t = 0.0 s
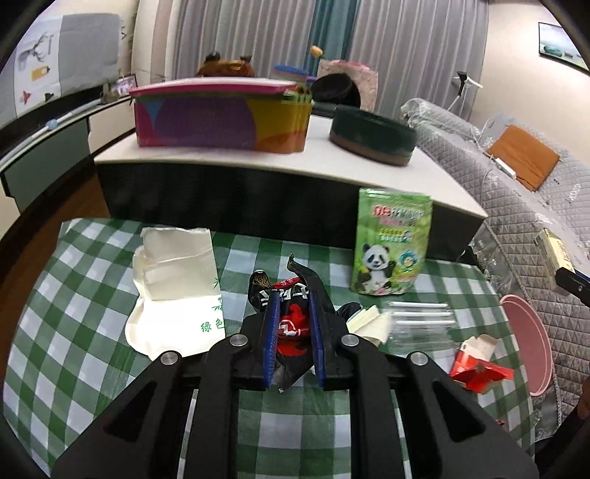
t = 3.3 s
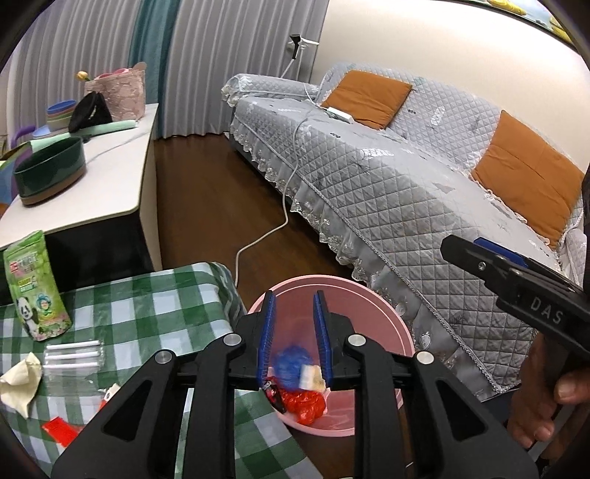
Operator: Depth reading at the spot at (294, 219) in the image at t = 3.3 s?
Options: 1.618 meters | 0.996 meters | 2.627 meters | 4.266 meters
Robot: 0.996 meters
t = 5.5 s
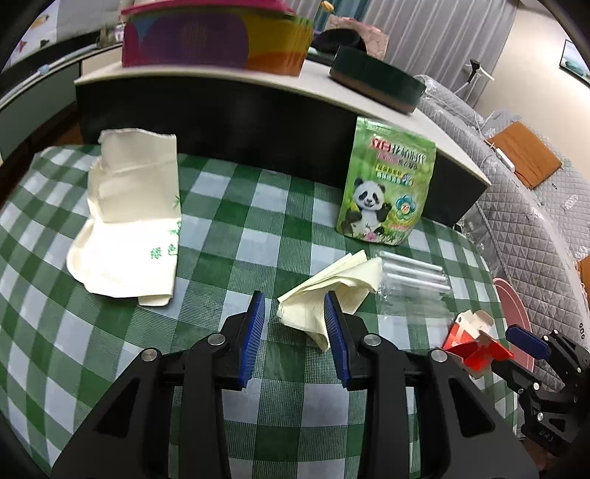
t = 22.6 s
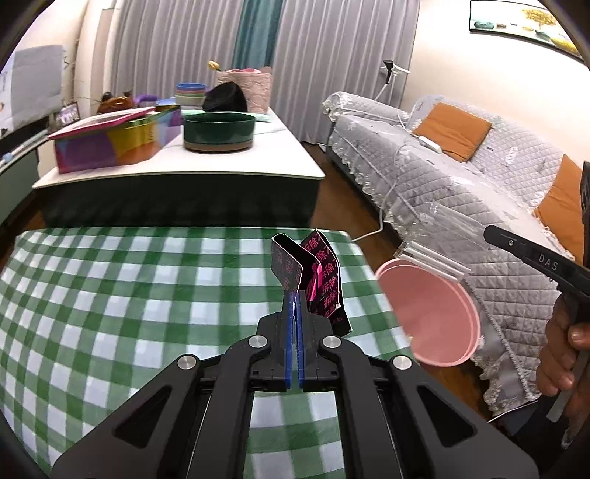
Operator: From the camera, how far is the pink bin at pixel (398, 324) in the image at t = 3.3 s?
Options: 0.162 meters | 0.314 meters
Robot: 0.314 meters
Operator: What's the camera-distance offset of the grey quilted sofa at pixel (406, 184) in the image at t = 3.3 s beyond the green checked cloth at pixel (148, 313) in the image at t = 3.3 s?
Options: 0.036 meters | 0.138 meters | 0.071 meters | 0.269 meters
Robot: 0.269 meters
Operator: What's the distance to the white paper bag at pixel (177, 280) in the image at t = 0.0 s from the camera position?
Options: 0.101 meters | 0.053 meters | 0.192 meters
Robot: 0.192 meters
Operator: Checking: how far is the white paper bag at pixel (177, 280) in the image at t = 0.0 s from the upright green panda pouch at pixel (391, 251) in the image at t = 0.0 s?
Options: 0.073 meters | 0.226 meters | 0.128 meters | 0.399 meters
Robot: 0.226 meters
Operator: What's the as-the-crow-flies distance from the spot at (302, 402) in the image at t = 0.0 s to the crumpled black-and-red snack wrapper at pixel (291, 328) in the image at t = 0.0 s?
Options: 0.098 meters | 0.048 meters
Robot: 0.098 meters
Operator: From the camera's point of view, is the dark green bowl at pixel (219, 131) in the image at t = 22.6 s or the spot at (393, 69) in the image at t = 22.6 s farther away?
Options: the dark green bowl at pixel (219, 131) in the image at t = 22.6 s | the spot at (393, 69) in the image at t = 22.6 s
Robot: the spot at (393, 69) in the image at t = 22.6 s
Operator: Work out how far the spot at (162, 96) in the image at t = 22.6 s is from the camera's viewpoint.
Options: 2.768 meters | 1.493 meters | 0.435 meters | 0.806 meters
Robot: 1.493 meters
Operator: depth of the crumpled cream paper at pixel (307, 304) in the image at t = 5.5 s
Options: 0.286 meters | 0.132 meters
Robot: 0.132 meters
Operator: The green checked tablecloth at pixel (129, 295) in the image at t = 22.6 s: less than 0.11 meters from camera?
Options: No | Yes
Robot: No
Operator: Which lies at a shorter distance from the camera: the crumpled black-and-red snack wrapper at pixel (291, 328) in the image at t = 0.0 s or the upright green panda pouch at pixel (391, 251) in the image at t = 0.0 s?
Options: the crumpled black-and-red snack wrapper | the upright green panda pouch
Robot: the crumpled black-and-red snack wrapper
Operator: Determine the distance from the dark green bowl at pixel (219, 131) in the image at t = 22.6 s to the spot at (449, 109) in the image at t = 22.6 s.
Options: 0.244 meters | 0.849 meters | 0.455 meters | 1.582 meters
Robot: 1.582 meters
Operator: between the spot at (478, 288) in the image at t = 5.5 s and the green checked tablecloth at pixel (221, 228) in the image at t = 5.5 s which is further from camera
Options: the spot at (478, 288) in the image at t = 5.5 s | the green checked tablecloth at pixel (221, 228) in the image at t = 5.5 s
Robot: the spot at (478, 288) in the image at t = 5.5 s
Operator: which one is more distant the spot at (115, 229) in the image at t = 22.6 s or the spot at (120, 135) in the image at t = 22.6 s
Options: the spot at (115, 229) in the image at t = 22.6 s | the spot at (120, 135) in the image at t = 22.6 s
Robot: the spot at (115, 229) in the image at t = 22.6 s
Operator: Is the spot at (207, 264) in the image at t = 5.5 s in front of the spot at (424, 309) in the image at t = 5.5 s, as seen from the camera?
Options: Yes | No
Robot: Yes
